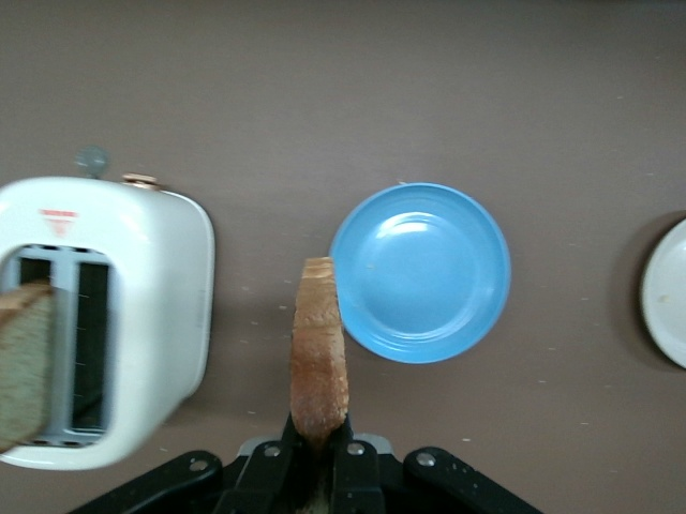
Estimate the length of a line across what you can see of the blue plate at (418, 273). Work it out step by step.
Real span ≈ 19.9 cm
Edge pixels: (407, 183), (439, 360)
Span in pixels = √((439 - 407)² + (360 - 183)²) = 180 px
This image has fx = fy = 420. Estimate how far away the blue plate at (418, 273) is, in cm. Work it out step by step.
Depth = focal length · real span / span in pixels = 420 · 19.9 / 180 = 46.4 cm
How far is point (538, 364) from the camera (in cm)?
49.5
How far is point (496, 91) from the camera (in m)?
0.468
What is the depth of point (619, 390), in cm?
50.3
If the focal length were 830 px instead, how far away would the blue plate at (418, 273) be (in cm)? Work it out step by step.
Depth = focal length · real span / span in pixels = 830 · 19.9 / 180 = 91.8 cm
